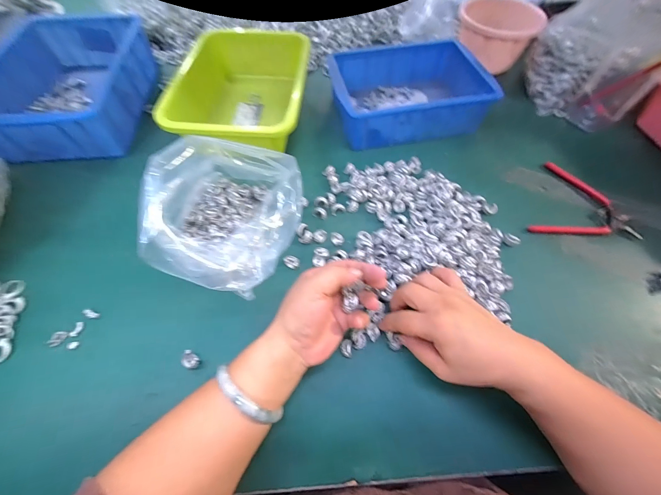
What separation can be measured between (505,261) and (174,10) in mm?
809

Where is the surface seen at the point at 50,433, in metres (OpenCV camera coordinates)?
(-0.265, 0.177, 0.262)

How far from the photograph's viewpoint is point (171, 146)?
228mm

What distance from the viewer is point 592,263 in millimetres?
356

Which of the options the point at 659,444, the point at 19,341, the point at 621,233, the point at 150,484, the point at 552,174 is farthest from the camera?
the point at 552,174

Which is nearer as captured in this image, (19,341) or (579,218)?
(19,341)

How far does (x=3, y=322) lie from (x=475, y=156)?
665 mm

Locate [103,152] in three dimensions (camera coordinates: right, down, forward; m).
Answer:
(-0.346, -0.146, 0.423)

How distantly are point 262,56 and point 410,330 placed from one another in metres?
0.592

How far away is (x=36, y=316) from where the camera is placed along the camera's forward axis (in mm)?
317

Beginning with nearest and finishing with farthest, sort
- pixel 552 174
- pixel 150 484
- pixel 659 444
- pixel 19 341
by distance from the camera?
pixel 150 484, pixel 659 444, pixel 19 341, pixel 552 174

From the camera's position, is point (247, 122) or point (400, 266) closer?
point (400, 266)

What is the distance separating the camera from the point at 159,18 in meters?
0.577

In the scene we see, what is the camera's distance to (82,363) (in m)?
0.294

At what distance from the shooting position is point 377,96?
51.1 centimetres

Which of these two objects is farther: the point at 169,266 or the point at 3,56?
the point at 3,56

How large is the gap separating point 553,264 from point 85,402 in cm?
55.9

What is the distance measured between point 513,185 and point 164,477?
53.4cm

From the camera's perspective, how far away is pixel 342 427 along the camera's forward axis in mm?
262

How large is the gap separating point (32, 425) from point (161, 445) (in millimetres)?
178

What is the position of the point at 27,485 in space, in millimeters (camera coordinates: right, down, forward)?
(-266, 209, 243)

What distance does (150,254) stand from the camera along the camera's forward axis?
21.6 centimetres

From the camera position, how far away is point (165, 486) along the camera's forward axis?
19.2 cm
